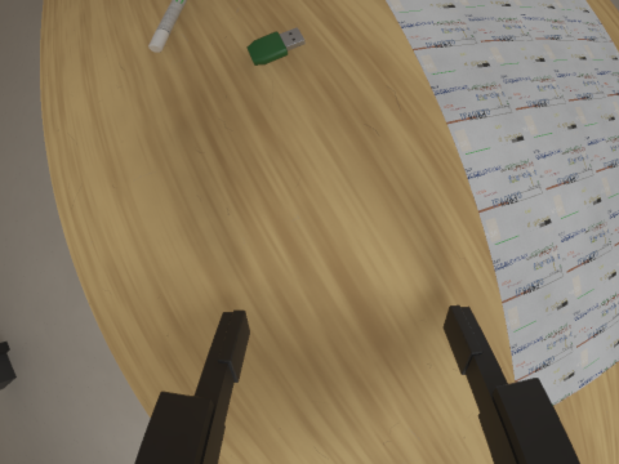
Input: depth from camera for the USB stick at pixel <274, 47>
Round it.
Output: 6 inches
Input: depth from camera for point <445, 143>
Round it.
Output: 6 inches
Input: depth from camera for point <314, 275>
Round it.
Output: 6 inches
Input: depth from camera for point <540, 208>
Round it.
Output: 6 inches
Input: depth from camera for point <137, 248>
Round it.
Output: 7 inches
Input: depth from camera for point <384, 34>
Round it.
Output: 6 inches
